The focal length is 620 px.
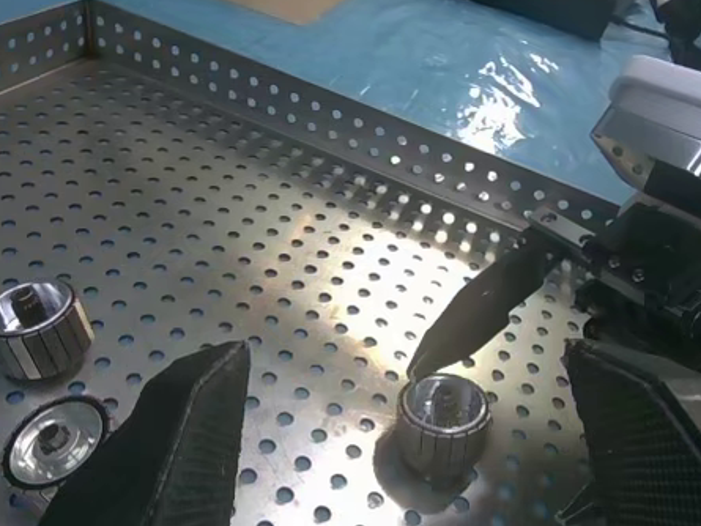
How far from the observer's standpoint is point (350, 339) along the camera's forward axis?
0.274 metres

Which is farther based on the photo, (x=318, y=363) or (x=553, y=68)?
(x=553, y=68)

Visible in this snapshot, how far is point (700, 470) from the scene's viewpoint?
66 millimetres

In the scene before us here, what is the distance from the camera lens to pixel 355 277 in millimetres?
307

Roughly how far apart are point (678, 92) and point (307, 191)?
0.219 metres

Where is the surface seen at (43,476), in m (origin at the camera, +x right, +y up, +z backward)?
(-0.093, -0.064, -0.178)

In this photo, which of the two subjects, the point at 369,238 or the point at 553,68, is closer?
the point at 369,238

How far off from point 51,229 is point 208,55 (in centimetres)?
16.5

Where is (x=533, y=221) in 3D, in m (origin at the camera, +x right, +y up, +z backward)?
(0.070, 0.016, -0.238)

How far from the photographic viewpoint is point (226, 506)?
0.086 meters

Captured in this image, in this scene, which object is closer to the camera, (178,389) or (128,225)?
(178,389)

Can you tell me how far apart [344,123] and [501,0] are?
0.424 m

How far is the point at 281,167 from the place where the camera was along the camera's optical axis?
373 millimetres

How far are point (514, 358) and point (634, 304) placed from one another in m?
0.068

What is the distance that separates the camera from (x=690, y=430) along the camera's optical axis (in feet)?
0.230

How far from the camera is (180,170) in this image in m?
0.351

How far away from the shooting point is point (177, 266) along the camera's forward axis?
29.0cm

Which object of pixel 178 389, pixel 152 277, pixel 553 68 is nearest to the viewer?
pixel 178 389

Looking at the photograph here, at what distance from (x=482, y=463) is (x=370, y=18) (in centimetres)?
49.8

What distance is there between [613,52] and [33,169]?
1.993 feet

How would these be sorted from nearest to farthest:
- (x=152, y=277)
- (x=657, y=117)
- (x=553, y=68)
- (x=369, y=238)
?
(x=657, y=117) < (x=152, y=277) < (x=369, y=238) < (x=553, y=68)

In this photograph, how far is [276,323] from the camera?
10.78 inches

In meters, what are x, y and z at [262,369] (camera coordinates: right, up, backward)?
(-0.037, -0.044, -0.252)
